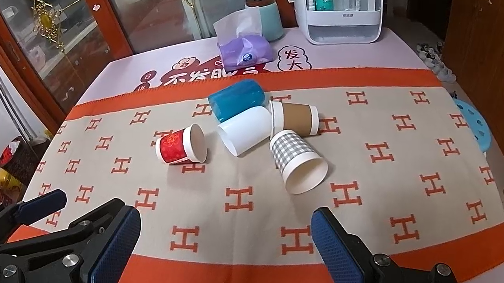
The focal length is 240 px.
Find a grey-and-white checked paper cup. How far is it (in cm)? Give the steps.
Pixel: (301, 176)
Edges: (278, 167), (316, 152)
Apparent size = sqrt((316 - 278)^2 + (167 - 152)^2) = 41 px
Actual size: about 6.3 cm
Distance from the camera = focal length * actual size / apparent size = 240 * 6.3 / 41 = 36.9 cm
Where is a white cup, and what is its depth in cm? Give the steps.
Pixel: (246, 128)
Edges: (238, 114), (256, 144)
Apparent size = sqrt((256 - 238)^2 + (144 - 114)^2) = 35 px
Actual size: about 6.5 cm
Distance from the camera = focal length * actual size / apparent size = 240 * 6.5 / 35 = 44.6 cm
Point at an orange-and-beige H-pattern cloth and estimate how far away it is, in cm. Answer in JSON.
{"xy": [225, 244], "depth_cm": 35.4}
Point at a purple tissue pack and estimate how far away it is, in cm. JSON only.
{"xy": [246, 51], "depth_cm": 61.9}
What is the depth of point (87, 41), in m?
1.18
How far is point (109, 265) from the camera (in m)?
0.08
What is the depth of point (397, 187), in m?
0.33
